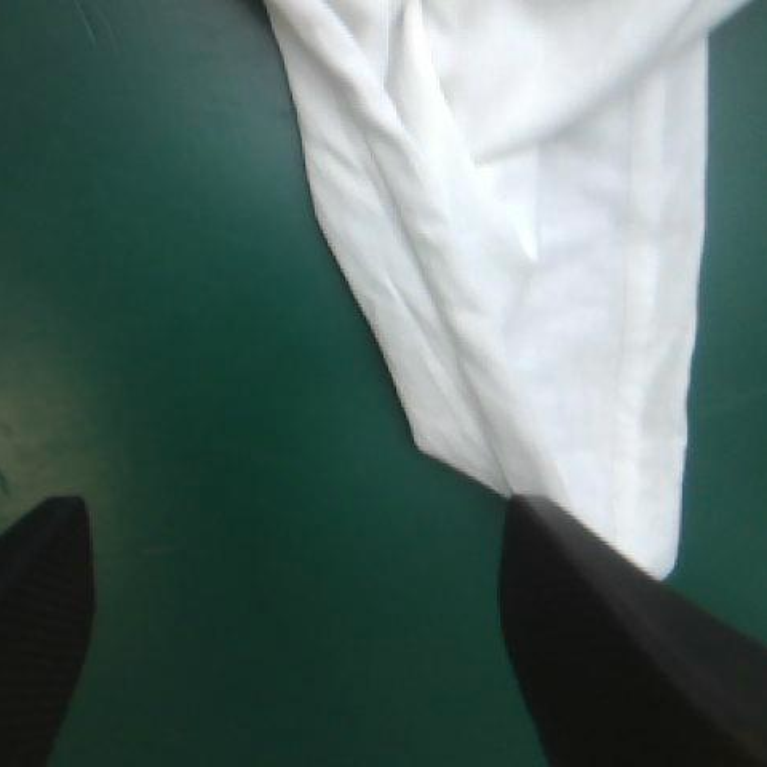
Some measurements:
**Question:** How far left/right must the TCP travel to sit in line with the white cloth at (505, 151) in centimetres?
**Answer:** Right 5.8 cm

**Question:** Given the gripper's current pointing direction, how far ahead of the fingertips is the white cloth at (505, 151) in centimetres?
**Answer:** ~12.5 cm

**Question:** Up or down in the image to point at the white cloth at (505, 151)?
**Answer:** Up

